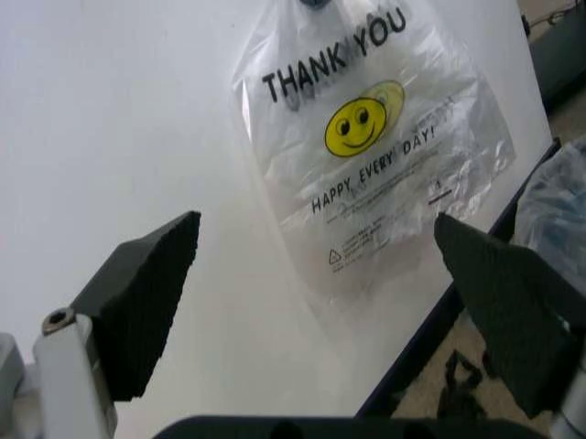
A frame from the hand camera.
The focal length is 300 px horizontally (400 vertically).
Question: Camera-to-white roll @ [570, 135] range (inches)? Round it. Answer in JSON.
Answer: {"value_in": null}

Question: Find the bag printed THANK YOU. Give the pixel, then the depth in inches. Answer in JSON.
Answer: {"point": [366, 165], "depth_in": 18}

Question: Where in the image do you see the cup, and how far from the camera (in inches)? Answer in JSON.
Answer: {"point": null, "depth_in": null}

